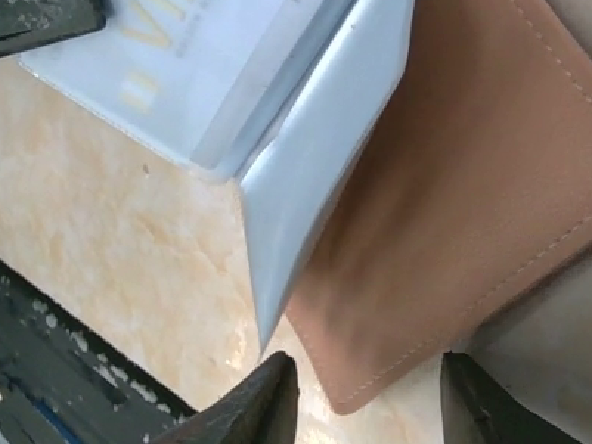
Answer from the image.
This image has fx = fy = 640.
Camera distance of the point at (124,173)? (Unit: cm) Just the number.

25.8

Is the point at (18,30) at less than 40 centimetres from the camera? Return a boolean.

true

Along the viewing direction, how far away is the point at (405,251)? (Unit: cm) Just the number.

14.9

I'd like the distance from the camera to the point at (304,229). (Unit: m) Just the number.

0.151

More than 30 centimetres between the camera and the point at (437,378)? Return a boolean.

false

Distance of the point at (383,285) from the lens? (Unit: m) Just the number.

0.156

